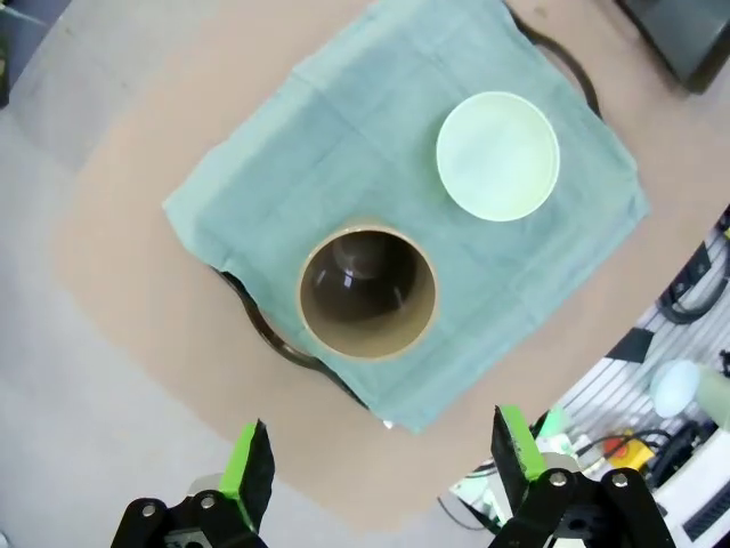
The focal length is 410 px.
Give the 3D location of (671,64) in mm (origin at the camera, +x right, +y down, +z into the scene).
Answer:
(359, -253, 339)

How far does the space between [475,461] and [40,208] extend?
1.644 meters

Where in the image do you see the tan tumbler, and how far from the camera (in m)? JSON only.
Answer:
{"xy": [365, 292], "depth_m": 0.394}

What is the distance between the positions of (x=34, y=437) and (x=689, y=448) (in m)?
2.519

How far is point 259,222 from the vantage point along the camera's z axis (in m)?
0.392

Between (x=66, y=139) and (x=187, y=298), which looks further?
(x=66, y=139)

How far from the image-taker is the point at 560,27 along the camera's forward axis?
1.157ft

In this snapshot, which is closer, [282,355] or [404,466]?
[282,355]

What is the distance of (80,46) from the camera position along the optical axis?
107.6 centimetres

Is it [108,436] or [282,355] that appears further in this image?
[108,436]

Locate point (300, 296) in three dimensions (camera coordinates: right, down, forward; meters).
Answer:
(-0.039, 0.009, 0.249)

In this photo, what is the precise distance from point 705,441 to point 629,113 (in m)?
0.756

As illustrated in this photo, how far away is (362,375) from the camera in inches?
16.91

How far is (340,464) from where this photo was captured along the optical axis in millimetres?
478

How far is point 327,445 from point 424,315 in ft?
0.918

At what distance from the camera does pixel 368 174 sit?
1.264 feet

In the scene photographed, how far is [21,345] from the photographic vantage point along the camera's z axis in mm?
1353

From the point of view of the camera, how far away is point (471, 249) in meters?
0.404
